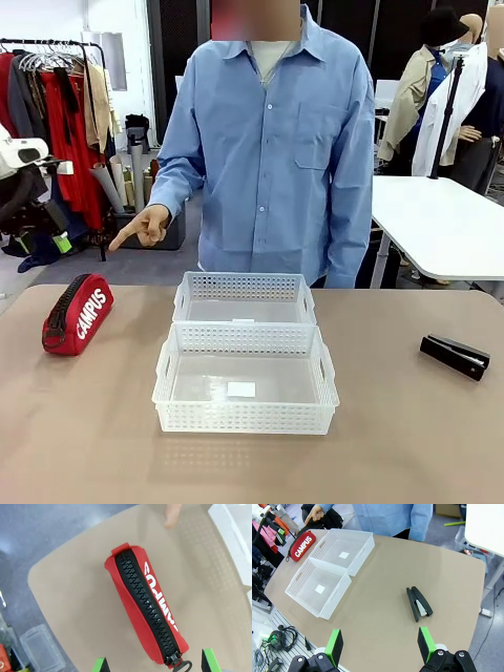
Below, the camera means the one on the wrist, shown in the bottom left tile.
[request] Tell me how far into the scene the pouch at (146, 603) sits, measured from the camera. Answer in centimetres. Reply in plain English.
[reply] The pouch at (146, 603) sits about 22.6 cm away.
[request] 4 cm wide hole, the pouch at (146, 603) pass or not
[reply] Nope.
